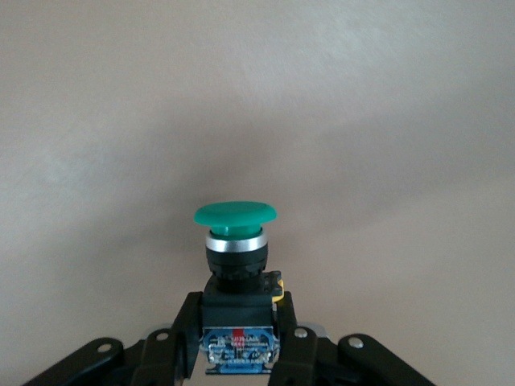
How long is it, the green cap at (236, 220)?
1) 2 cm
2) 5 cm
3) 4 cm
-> 3
